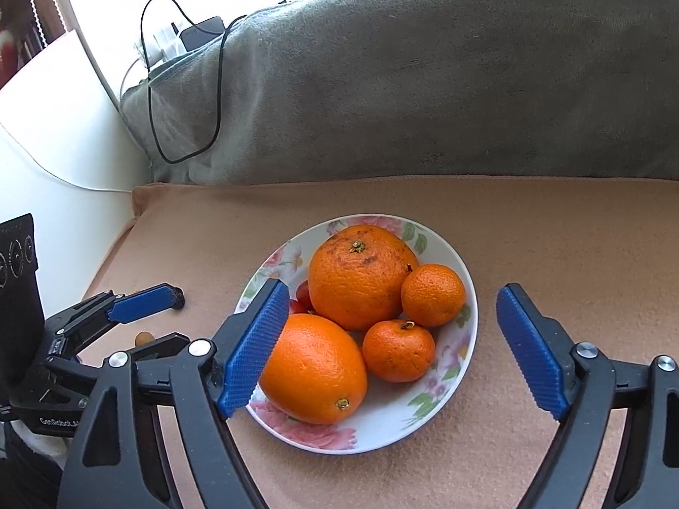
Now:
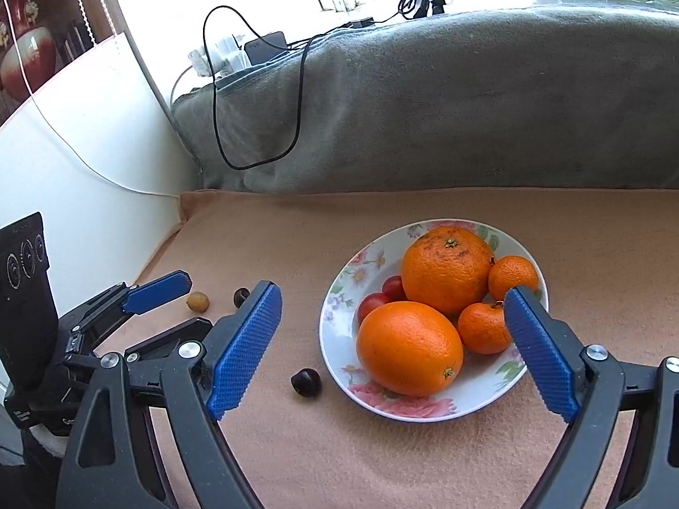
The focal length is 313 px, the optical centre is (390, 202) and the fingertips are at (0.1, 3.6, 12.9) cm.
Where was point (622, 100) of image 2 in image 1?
[585, 67]
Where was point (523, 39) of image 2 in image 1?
out of view
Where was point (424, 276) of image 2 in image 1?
[323, 287]
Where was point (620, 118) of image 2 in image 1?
[584, 91]
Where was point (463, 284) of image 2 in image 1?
[367, 298]
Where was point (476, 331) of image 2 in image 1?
[378, 357]
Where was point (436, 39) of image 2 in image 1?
[347, 6]
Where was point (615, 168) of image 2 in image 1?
[580, 152]
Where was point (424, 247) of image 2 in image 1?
[327, 251]
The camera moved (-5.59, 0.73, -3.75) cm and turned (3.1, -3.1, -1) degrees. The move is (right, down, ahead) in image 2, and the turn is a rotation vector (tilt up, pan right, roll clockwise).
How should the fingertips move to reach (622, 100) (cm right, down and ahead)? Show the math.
Match in image 1: (585, 67)
Lens distortion: too large to triangulate
Depth ≈ 20.2 cm
Right of the camera ≈ 19.8 cm
Down from the camera ≈ -8.7 cm
Offset = (right, down, depth) - fingertips = (19.8, -8.7, 20.2) - (0.1, 3.6, 12.9) = (19.7, -12.3, 7.3) cm
Would closing now pinch that exact spot? no
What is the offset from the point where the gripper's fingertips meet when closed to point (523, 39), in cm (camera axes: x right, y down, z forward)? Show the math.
Match in image 1: out of view, so can't triangulate
Depth ≈ 20.6 cm
Right of the camera ≈ 10.5 cm
Down from the camera ≈ -12.8 cm
Offset = (right, down, depth) - fingertips = (10.5, -12.8, 20.6) - (0.1, 3.6, 12.9) = (10.4, -16.4, 7.7) cm
Would closing now pinch that exact spot? no
